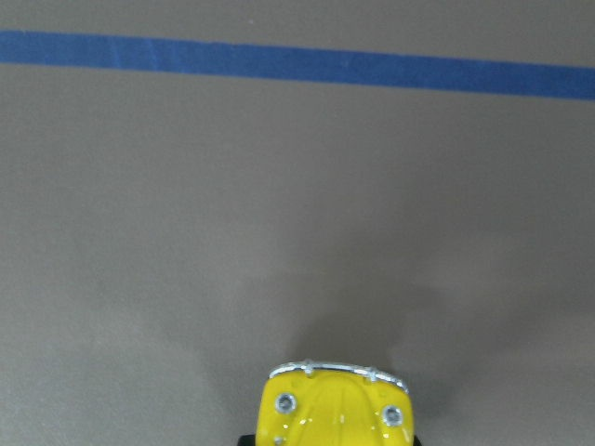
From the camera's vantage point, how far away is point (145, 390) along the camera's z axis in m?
0.160

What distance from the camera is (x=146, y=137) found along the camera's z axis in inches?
5.52

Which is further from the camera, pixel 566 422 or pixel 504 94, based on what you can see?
pixel 566 422

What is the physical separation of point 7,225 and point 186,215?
0.061 m

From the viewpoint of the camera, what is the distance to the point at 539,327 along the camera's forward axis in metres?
0.155

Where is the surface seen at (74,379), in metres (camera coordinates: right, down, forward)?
(-0.082, 0.057, 0.158)

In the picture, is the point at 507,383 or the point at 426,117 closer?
the point at 426,117

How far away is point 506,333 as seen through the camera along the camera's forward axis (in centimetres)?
15.6

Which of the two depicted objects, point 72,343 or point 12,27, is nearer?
point 12,27

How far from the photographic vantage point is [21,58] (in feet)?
0.443

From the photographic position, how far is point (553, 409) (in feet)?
0.533

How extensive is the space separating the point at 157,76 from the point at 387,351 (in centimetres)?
12.3

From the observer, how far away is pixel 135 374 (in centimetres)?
15.8

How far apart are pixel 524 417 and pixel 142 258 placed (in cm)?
15.3

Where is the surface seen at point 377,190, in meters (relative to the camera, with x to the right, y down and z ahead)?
(0.027, -0.011, 0.145)

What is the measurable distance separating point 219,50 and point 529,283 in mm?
131

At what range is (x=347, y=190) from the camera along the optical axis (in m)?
0.145

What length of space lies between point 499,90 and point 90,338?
0.536 ft

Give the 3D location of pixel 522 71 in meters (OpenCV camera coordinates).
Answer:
(0.072, -0.049, 0.137)

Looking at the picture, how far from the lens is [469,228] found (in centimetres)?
14.8

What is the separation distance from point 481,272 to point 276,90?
0.094 m
